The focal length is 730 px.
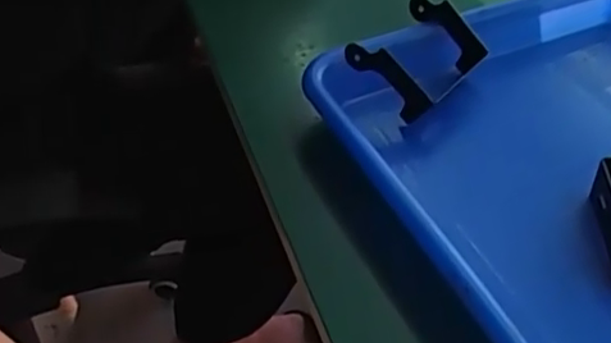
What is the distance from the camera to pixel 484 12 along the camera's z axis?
42.5 centimetres

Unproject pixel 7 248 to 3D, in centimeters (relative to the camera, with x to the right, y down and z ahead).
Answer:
(-27.6, 7.2, 68.1)

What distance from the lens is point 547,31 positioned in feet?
1.467

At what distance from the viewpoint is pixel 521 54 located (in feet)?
1.445

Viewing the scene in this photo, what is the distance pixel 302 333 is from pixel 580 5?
81.2cm

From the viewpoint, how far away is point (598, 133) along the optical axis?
39.0 centimetres

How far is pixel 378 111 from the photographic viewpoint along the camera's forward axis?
411 millimetres

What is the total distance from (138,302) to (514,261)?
0.975 metres

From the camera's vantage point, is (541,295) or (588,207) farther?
(588,207)

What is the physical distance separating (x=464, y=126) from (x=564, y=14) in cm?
11.0

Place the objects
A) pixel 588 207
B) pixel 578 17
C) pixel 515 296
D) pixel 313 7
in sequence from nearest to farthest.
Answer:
pixel 515 296, pixel 588 207, pixel 578 17, pixel 313 7

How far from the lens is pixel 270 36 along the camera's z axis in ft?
2.507

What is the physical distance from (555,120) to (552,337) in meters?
0.144

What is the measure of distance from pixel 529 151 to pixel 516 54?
0.081m

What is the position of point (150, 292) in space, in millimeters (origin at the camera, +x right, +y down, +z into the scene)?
(-256, 200, 1211)

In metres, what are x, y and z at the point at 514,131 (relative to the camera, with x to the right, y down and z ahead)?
(0.115, -0.022, 0.398)

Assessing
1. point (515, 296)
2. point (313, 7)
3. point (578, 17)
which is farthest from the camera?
point (313, 7)

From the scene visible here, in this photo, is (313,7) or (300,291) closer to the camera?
(313,7)

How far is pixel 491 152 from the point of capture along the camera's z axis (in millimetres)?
393

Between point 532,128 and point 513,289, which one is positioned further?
point 532,128

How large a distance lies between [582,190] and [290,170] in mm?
147

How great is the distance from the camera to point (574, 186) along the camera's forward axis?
0.366 metres

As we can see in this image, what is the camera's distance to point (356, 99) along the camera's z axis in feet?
1.344
